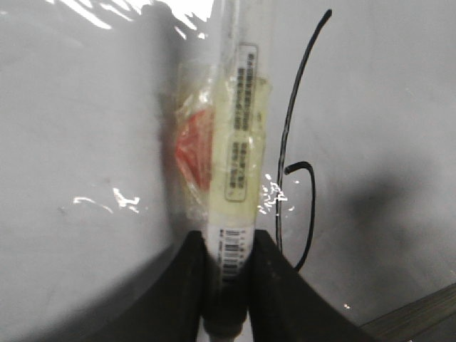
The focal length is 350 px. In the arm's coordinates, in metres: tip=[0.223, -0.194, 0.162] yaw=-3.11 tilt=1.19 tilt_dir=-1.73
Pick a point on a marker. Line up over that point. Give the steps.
Marker: at (239, 164)
Going straight down, the gripper lands at: (227, 256)
Gap right in the picture ≈ -0.013 m (as if seen from straight overhead; perspective puts the point's pixel right of the landing spot)
Gap up in the picture ≈ 0.010 m
Picture right, in the arm's axes = (cos(yaw), sin(yaw)) = (cos(-3.11), sin(-3.11)) = (-1.000, -0.032)
Picture up, in the arm's axes = (-sin(yaw), cos(yaw)) = (0.032, -1.000)
Move = gap right × picture right + gap up × picture up = -0.013 × (-1.000, -0.032) + 0.010 × (0.032, -1.000) = (0.013, -0.010) m
New position = tip + move = (0.223, -0.194) + (0.013, -0.010) = (0.236, -0.204) m
Distance to move = √(0.013² + (-0.010)²) = 0.016 m
Lined up before the move (within 0.02 m)? 0.016 < 0.02, so yes
